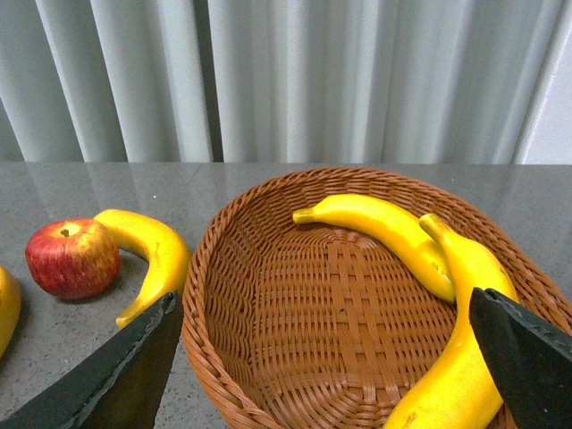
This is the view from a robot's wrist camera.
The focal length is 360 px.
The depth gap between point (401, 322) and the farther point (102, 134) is thirty-four centimetres.
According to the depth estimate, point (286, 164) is sixty-three centimetres from the camera.
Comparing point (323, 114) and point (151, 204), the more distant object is point (323, 114).
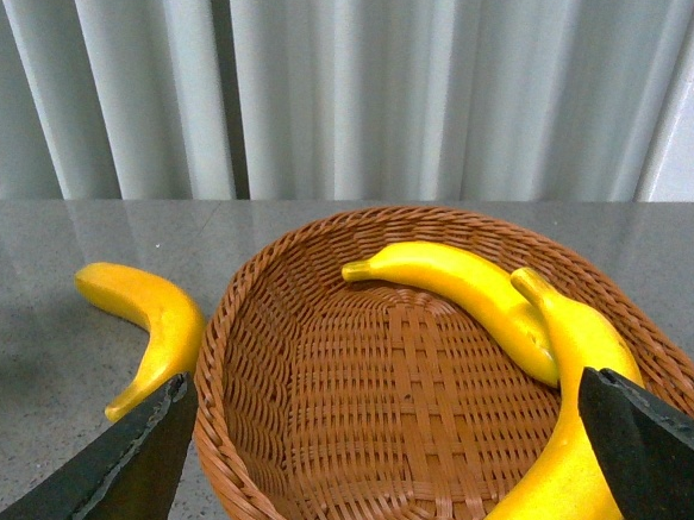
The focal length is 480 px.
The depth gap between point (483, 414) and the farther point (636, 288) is fifteen centimetres.
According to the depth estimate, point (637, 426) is eight centimetres from the camera.
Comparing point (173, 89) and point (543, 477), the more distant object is point (173, 89).
